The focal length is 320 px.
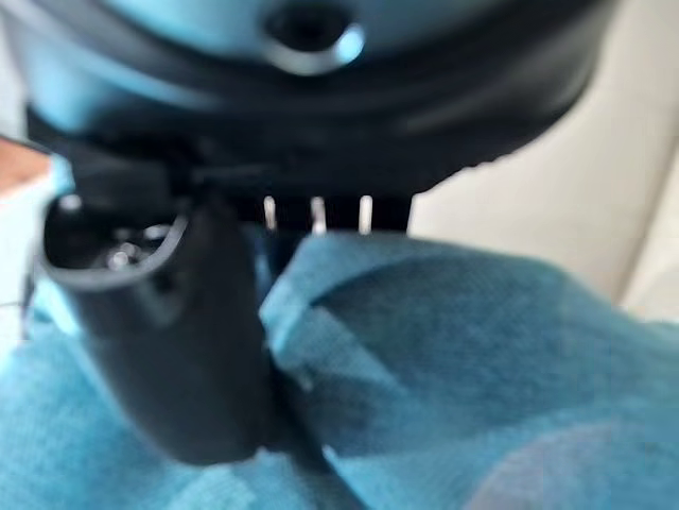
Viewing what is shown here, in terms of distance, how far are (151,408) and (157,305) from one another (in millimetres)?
30

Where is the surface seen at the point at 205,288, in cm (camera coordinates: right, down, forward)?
(-2.6, 0.4, 6.2)

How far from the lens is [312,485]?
0.299ft

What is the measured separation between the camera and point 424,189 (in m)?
0.08

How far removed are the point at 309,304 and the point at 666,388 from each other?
0.10 metres

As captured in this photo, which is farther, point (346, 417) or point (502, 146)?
point (346, 417)

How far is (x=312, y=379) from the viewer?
3.53 inches

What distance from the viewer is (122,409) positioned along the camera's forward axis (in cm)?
7.2

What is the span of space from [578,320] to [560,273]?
0.59 inches

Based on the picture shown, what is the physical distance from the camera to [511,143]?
0.07 m

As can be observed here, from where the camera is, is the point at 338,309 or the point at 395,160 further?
the point at 338,309

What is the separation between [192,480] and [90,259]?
2.79 inches

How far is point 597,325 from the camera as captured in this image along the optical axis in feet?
0.30

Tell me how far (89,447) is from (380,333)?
90 mm

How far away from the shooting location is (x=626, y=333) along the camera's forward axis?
0.09 metres

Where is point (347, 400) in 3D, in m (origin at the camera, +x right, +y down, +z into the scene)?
(0.002, 0.037, 0.088)

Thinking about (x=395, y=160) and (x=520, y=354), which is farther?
(x=520, y=354)

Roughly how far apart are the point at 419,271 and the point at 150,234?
6.7 cm

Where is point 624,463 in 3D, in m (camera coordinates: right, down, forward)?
(0.066, 0.046, 0.073)

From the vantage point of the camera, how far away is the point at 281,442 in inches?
3.67

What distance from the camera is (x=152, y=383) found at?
0.220 feet
